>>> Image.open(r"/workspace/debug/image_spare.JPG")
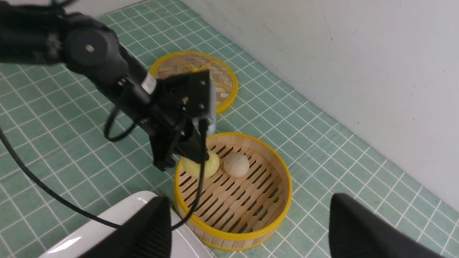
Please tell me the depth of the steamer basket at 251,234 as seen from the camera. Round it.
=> 0.55 m
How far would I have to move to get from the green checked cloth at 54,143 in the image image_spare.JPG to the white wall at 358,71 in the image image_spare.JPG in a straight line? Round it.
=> 0.67 m
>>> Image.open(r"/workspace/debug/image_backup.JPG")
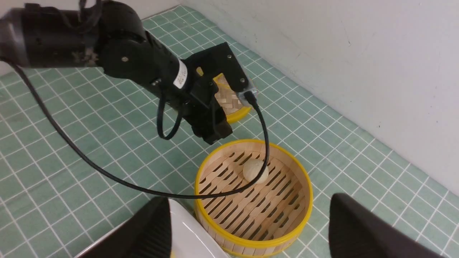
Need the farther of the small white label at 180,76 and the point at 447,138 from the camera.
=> the point at 447,138
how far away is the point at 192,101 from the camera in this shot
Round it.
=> 0.43 m
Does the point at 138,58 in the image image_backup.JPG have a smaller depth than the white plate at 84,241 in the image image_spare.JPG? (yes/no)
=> yes
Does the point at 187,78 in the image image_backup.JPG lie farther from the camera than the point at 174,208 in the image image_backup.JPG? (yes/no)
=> no
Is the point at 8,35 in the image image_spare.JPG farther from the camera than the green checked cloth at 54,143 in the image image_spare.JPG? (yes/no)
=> no
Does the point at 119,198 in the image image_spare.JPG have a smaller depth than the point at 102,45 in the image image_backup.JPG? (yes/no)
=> no
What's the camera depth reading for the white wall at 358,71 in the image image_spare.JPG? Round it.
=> 0.73 m
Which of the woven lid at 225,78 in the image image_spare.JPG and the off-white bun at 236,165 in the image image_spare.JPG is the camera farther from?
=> the woven lid
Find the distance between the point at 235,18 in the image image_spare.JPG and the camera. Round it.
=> 0.93 m
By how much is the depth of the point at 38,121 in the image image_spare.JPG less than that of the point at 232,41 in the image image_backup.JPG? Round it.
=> 0.30 m
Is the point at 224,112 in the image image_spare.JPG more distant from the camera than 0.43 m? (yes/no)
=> yes
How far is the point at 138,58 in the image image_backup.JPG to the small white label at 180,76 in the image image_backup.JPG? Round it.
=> 0.07 m
